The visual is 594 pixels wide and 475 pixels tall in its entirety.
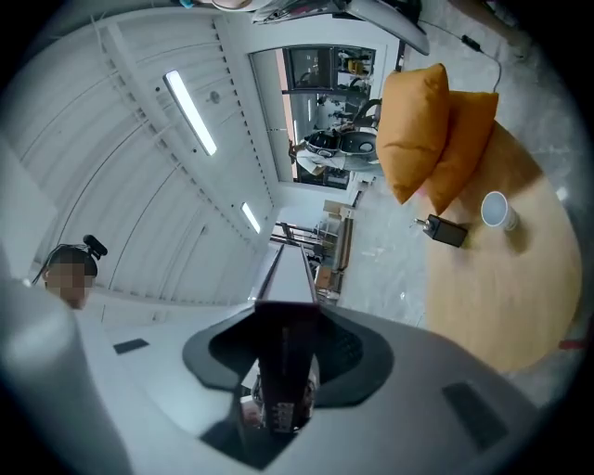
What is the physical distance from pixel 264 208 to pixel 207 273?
2748 mm

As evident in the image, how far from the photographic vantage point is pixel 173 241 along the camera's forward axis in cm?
173.6

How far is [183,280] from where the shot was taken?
78.74 inches

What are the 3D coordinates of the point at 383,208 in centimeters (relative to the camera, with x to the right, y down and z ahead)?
(145.5, -47.1, 192.0)

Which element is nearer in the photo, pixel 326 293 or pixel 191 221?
pixel 191 221

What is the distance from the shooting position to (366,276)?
7.003ft

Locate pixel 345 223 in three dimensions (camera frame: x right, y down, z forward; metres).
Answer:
(1.697, -0.471, 4.108)

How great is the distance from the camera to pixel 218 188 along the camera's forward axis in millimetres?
2404

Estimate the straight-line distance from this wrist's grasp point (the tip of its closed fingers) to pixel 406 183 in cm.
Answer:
46.2

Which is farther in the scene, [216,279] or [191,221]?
[216,279]

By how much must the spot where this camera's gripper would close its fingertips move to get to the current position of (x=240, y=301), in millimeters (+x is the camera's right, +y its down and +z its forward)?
(-1526, 1889, 3887)

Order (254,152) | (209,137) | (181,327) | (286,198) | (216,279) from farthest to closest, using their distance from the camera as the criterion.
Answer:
(286,198), (254,152), (216,279), (181,327), (209,137)

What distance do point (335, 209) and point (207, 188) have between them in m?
3.617

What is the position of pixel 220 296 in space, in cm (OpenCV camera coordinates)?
(-169.3, 140.6, 304.6)

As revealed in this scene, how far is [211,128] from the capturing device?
1776 millimetres

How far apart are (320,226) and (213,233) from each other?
3.623 m

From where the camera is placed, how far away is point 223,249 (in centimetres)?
294.1

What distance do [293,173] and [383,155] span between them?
397.3 cm

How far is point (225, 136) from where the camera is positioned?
2.162 m

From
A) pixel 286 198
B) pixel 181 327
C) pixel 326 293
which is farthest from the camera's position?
pixel 286 198

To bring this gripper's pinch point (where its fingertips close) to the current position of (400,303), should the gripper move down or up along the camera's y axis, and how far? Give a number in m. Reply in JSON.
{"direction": "down", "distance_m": 0.569}

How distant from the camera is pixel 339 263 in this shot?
388.9 centimetres

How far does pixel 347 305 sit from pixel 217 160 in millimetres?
3798

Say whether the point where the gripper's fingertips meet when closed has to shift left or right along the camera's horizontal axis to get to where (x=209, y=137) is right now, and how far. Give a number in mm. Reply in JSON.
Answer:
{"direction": "left", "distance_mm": 1077}

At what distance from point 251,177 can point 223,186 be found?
3.650ft

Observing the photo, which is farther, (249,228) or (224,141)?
(249,228)

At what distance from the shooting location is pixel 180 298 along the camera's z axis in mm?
1958
